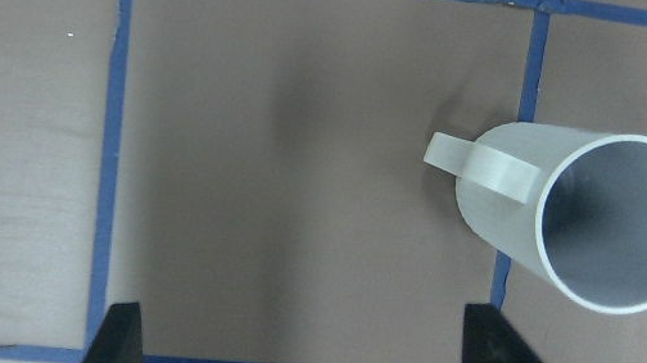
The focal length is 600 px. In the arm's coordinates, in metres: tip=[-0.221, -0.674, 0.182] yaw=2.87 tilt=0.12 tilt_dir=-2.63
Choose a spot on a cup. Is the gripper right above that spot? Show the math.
Cup: pixel (564, 198)
Spot straight below the gripper: (249, 200)
Error right in the image ~ 0.188 m
Error up in the image ~ -0.005 m
Image right, in the arm's axes = (cos(yaw), sin(yaw)) = (cos(2.87), sin(2.87)) = (-0.963, 0.268)
Image up, in the arm's axes = (-sin(yaw), cos(yaw)) = (-0.268, -0.963)
Move = error right * image right + error up * image up = 0.188 * (-0.963, 0.268) + (-0.005) * (-0.268, -0.963) = (-0.180, 0.055) m
New position = tip + move = (-0.221, -0.674) + (-0.180, 0.055) = (-0.401, -0.619) m
Length of the move = sqrt((-0.180)**2 + 0.055**2) = 0.188 m
Lined up (within 0.02 m)? 0.188 >= 0.02, so no
